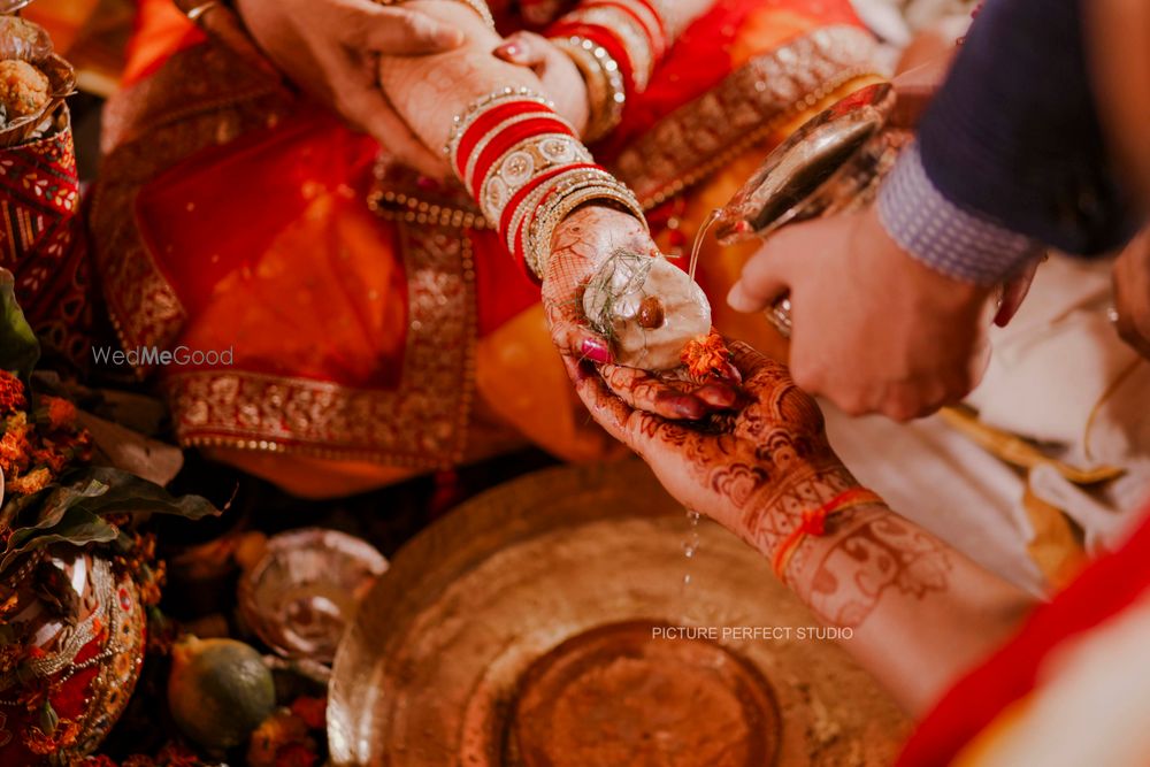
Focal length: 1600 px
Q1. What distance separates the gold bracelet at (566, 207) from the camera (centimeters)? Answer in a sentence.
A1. Looking through the camera, the gold bracelet at (566, 207) is about 86cm away.

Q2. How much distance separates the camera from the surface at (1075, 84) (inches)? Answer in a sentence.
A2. The surface at (1075, 84) lies at roughly 24in from the camera.

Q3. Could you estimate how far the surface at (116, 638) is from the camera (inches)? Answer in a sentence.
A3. The z-distance from the camera to the surface at (116, 638) is 34in.

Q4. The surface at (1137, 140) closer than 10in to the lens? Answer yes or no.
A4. No.

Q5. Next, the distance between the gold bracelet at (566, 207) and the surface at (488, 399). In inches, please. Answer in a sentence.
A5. The gold bracelet at (566, 207) and the surface at (488, 399) are 9in apart.

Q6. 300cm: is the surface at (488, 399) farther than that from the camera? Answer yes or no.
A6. No.

